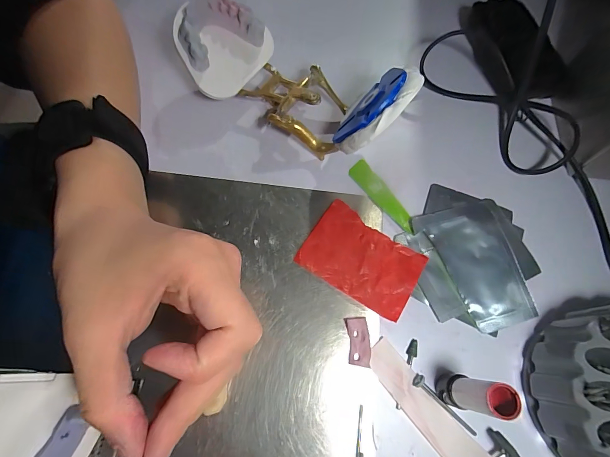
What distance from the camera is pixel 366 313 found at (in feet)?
0.730

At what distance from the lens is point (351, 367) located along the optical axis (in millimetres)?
211

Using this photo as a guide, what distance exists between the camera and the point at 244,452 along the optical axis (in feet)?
0.629

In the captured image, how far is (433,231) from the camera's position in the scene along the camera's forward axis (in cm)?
23.7

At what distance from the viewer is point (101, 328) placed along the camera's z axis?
141mm

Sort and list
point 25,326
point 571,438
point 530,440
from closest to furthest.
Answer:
point 571,438 < point 530,440 < point 25,326

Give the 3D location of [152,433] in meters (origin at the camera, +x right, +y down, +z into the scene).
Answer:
(-0.065, 0.088, 0.138)

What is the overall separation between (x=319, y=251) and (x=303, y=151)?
9.0 cm

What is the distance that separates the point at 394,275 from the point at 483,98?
18.7 centimetres

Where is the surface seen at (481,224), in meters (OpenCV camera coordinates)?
(0.132, -0.003, 0.242)

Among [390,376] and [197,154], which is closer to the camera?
[390,376]

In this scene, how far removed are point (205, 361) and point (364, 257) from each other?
5.47 inches

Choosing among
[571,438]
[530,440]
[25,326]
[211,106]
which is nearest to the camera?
[571,438]

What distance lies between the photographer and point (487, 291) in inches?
8.94

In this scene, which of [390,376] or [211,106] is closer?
[390,376]

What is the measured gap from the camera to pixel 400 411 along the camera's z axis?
0.202 m

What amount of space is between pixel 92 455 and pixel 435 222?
0.854 ft

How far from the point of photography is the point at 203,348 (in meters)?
0.131

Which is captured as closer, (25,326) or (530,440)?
(530,440)

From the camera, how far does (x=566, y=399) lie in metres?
0.175

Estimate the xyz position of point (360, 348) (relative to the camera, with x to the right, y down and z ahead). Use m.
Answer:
(0.036, 0.078, 0.211)

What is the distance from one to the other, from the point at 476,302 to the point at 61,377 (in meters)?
0.261

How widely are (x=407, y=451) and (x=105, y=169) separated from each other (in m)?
0.246
